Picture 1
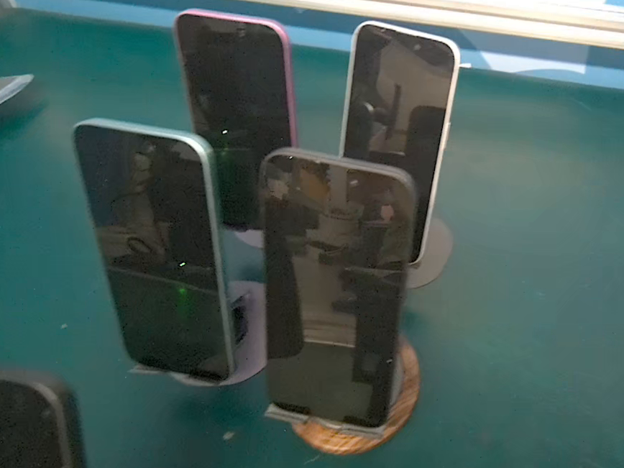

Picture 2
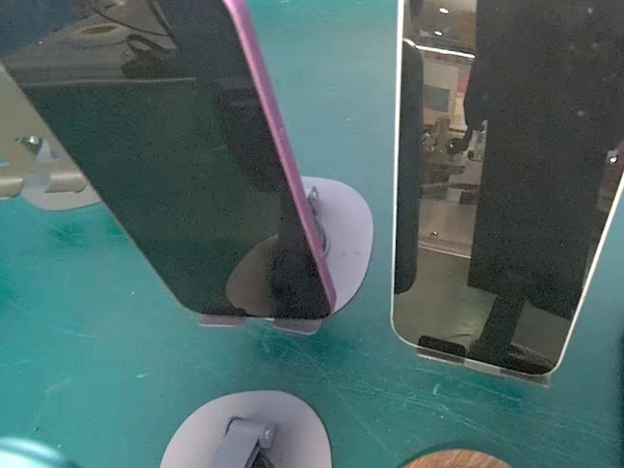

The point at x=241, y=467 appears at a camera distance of 22 centimetres.
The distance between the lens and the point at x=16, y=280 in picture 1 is 45 centimetres.
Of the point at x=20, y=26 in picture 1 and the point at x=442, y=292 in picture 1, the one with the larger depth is the point at x=20, y=26 in picture 1.
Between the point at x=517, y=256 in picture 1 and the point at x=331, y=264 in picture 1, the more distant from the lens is the point at x=517, y=256 in picture 1.
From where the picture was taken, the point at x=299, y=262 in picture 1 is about 25 centimetres away.
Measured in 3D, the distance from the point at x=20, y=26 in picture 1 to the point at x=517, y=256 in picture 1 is 67 centimetres.
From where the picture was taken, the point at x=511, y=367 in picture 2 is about 18 centimetres away.
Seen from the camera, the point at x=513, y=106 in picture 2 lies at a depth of 13 centimetres.
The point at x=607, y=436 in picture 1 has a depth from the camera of 28 centimetres.
